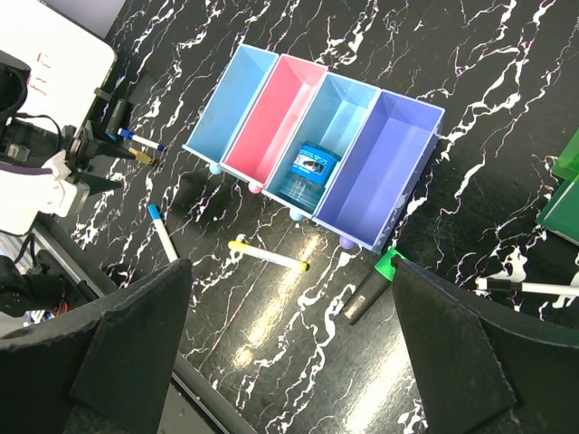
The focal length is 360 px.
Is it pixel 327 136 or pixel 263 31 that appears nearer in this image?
pixel 327 136

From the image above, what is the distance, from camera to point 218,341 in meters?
0.51

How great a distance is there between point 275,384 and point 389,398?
0.478 feet

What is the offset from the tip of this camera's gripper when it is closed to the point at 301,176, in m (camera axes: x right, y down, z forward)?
(0.012, -0.072, 0.278)

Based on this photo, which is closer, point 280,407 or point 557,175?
point 557,175

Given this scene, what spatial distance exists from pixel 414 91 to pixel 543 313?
11.69 inches

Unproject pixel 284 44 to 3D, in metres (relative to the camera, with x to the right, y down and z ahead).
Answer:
(-0.013, -0.275, 0.549)

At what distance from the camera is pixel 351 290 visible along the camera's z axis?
44.4 centimetres

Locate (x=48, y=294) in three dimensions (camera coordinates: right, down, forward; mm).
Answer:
(-420, 126, 602)

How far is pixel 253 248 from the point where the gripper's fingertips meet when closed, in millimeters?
360

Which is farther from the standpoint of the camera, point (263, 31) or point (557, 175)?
point (263, 31)

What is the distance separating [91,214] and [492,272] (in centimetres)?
65.5

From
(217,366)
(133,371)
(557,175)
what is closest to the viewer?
(133,371)

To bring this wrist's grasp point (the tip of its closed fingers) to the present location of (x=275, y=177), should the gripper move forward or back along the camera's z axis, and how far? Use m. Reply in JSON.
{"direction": "forward", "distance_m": 0.286}

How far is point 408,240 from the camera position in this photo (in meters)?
0.43

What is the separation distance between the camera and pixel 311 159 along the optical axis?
42.0cm

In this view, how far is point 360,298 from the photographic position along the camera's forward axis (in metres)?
0.42

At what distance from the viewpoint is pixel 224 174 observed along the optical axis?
1.808 ft

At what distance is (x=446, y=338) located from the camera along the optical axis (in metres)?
0.10

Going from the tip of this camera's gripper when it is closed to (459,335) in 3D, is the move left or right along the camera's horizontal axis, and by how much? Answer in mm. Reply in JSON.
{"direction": "right", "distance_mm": 44}

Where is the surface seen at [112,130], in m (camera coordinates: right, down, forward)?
(-0.333, -0.167, 0.649)

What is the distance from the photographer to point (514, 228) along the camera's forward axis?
0.39m

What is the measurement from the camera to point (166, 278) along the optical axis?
0.400 feet

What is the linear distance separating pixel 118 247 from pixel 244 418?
0.35 metres

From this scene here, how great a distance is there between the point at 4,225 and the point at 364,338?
2.304ft

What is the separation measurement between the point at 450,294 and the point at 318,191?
32.7 centimetres

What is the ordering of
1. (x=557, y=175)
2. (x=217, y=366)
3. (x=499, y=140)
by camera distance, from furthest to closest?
1. (x=217, y=366)
2. (x=499, y=140)
3. (x=557, y=175)
